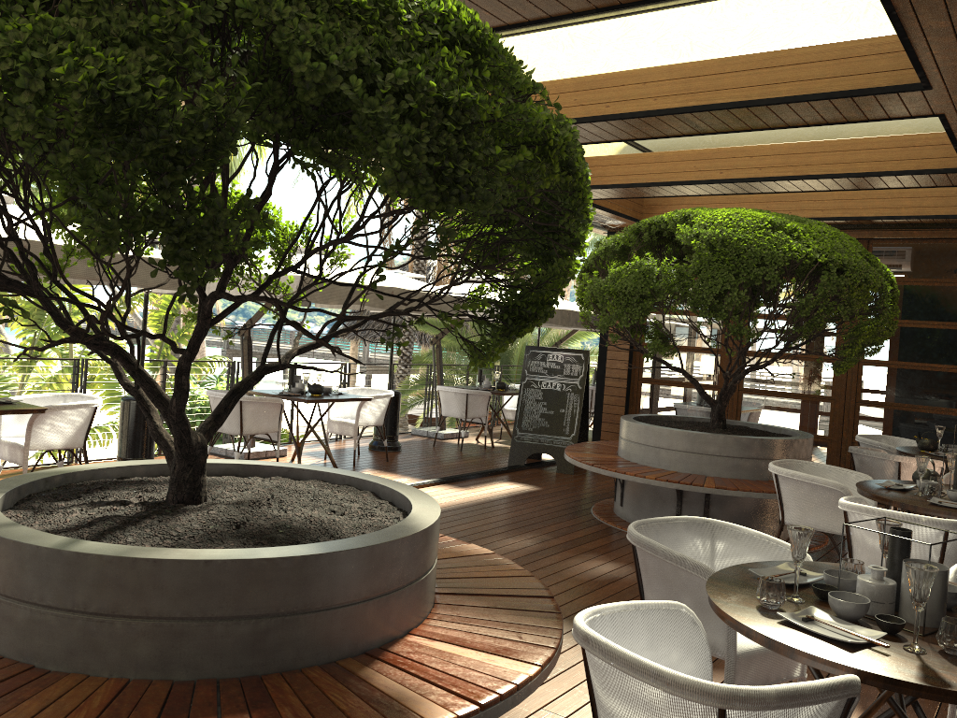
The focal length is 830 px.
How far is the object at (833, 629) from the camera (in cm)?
231.0
